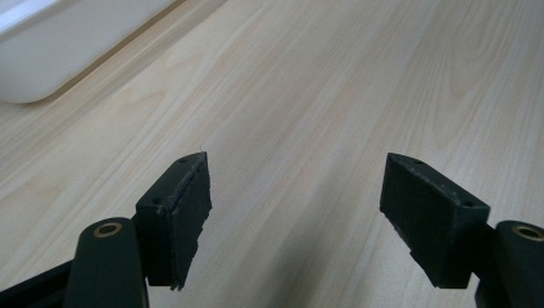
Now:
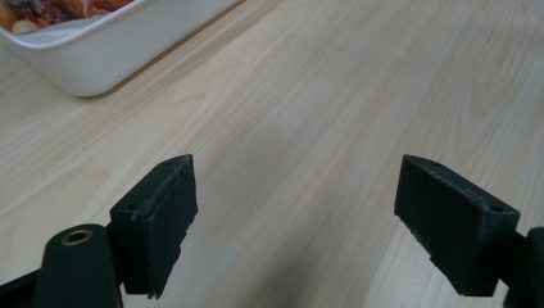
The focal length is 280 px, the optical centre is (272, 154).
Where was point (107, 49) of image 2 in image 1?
[45, 49]
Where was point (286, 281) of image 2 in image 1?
[257, 292]
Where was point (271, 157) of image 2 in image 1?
[238, 156]
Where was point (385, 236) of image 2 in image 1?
[362, 234]
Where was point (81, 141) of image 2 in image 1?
[29, 154]
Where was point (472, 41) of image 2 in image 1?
[450, 15]
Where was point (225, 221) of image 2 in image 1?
hidden
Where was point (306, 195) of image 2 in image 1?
[276, 196]
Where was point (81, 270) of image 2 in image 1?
on the gripper
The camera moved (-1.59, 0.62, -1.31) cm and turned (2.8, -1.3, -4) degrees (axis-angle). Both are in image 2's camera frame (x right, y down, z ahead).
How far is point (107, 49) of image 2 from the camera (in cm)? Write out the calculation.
Match in image 1: (45, 49)
Lens distortion: small
Without the rotation = (45, 49) rotated by (-2.8, 1.3, 4) degrees = (66, 51)
Shift in x = 66 - 107 = -41 px
Pixels from centre = 66 - 272 = -206 px
Depth = (focal length * move right - pixels from centre * move ahead) / shift = (280 * (-1.59) - (-206) * (-1.31)) / (-41) = (-445.2 - 269.86) / (-41) = -715.06 / (-41) = 17.4 cm
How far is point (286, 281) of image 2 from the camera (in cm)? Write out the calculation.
Match in image 1: (257, 292)
Lens distortion: small
Without the rotation = (257, 292) rotated by (-2.8, 1.3, 4) degrees = (253, 308)
Shift in x = 253 - 286 = -33 px
Pixels from centre = 253 - 272 = -19 px
Depth = (focal length * move right - pixels from centre * move ahead) / shift = (280 * (-1.59) - (-19) * (-1.31)) / (-33) = (-445.2 - 24.89) / (-33) = -470.09 / (-33) = 14.2 cm
